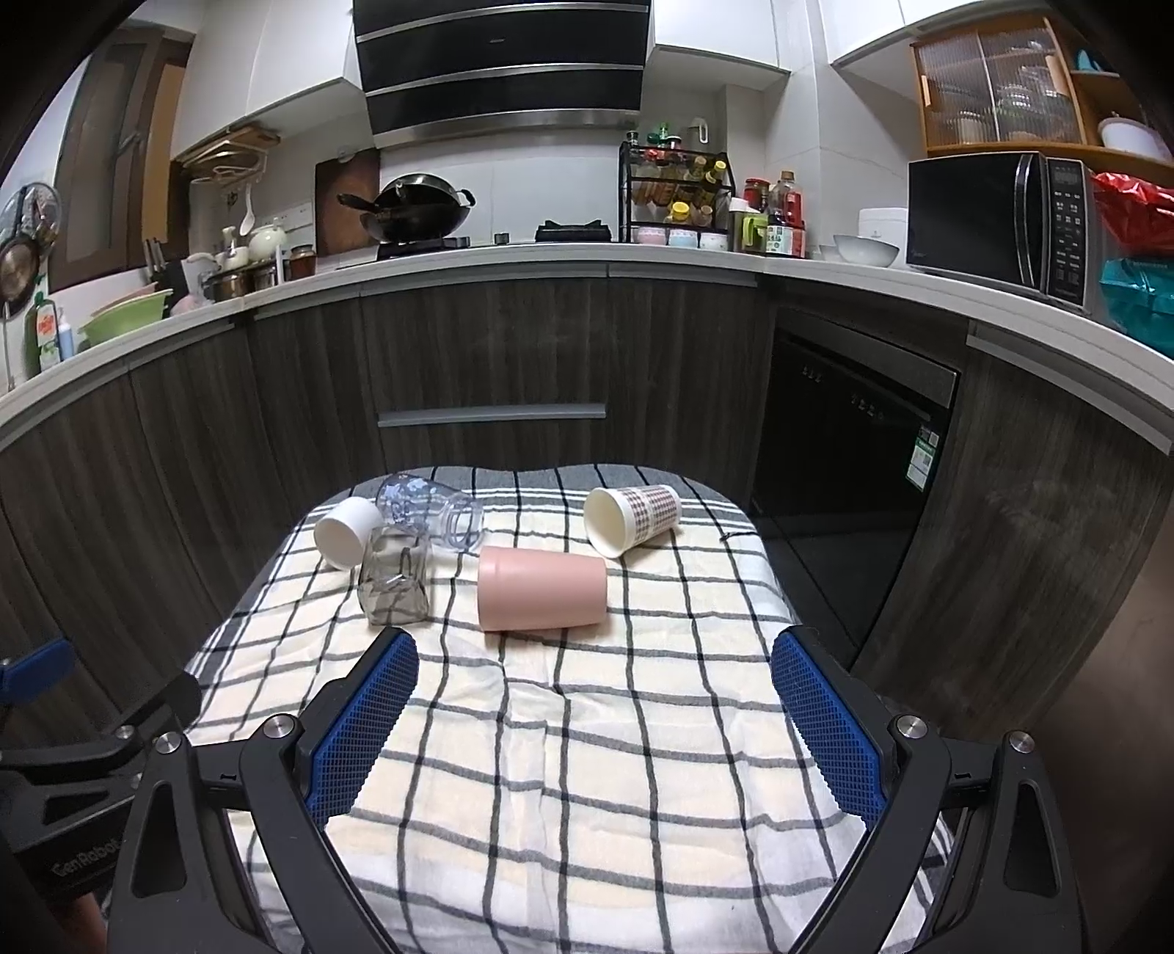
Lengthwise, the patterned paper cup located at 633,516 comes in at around 4.3 inches.
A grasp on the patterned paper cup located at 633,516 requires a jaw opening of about 2.5 inches.
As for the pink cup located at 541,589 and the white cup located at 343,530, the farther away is the white cup.
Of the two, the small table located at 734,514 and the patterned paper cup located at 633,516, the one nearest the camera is the patterned paper cup.
